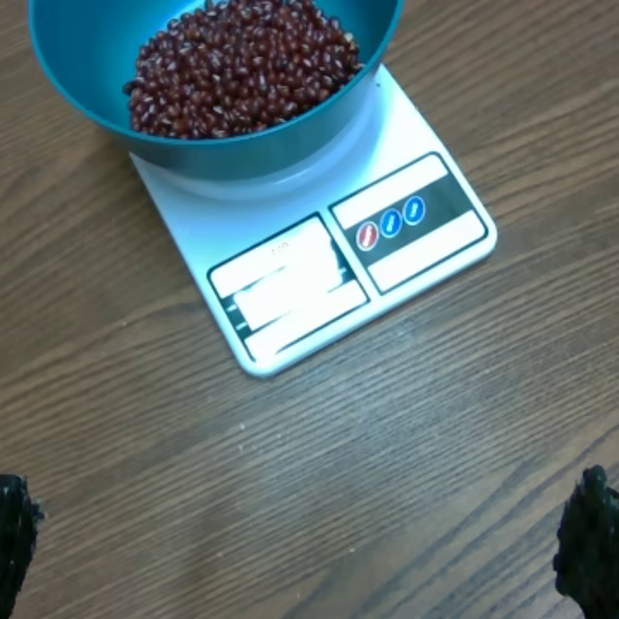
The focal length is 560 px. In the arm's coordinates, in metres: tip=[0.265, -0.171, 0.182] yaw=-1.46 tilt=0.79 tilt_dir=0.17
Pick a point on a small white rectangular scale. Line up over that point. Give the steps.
Small white rectangular scale: pixel (317, 241)
Where the gripper would land: (327, 504)
Gap right in the picture: about -0.005 m
Gap up in the picture: about 0.130 m
Picture right, in the arm's axes = (cos(yaw), sin(yaw)) = (cos(-1.46), sin(-1.46)) = (0.111, -0.994)
Picture up, in the arm's axes = (-sin(yaw), cos(yaw)) = (0.994, 0.111)
Move = gap right * picture right + gap up * picture up = -0.005 * (0.111, -0.994) + 0.130 * (0.994, 0.111) = (0.129, 0.019) m
Target = tip + move = (0.265, -0.171) + (0.129, 0.019) = (0.394, -0.152) m
Length of the move = sqrt(0.129^2 + 0.019^2) = 0.130 m
Lined up before the move (within 0.02 m)? 0.130 >= 0.02, so no
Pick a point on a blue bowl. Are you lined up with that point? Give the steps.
Blue bowl: pixel (91, 33)
Where the gripper would land: (327, 504)
Gap right in the picture: about -0.116 m
Gap up in the picture: about 0.224 m
Picture right, in the arm's axes = (cos(yaw), sin(yaw)) = (cos(-1.46), sin(-1.46)) = (0.111, -0.994)
Picture up, in the arm's axes = (-sin(yaw), cos(yaw)) = (0.994, 0.111)
Move = gap right * picture right + gap up * picture up = -0.116 * (0.111, -0.994) + 0.224 * (0.994, 0.111) = (0.210, 0.140) m
Target = tip + move = (0.265, -0.171) + (0.210, 0.140) = (0.475, -0.031) m
Length of the move = sqrt(0.210^2 + 0.140^2) = 0.252 m
Lined up (within 0.02 m)? 0.252 >= 0.02, so no
